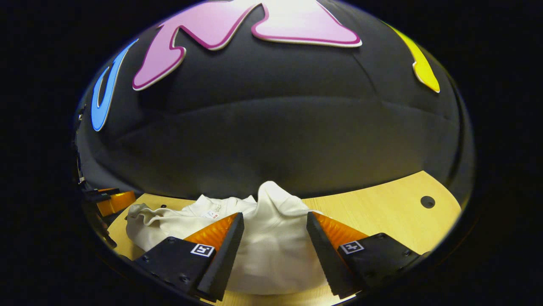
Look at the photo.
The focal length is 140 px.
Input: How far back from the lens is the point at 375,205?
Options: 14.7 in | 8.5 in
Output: 8.5 in
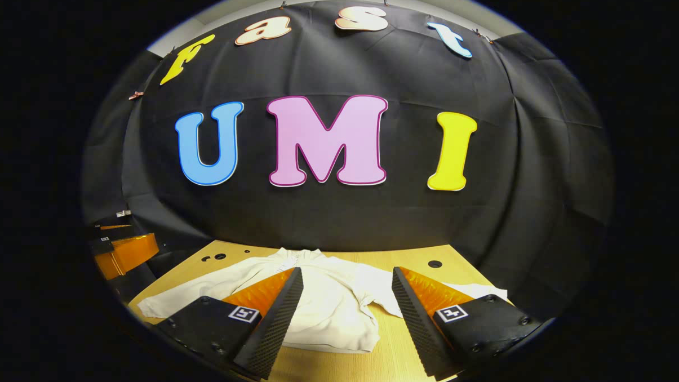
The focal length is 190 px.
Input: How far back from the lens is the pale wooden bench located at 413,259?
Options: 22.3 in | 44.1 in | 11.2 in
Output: 22.3 in
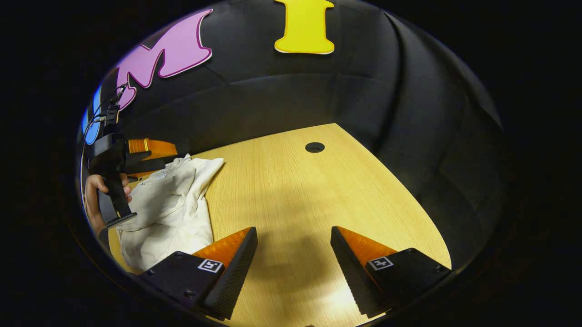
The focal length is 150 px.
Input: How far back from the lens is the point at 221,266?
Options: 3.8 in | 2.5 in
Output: 2.5 in
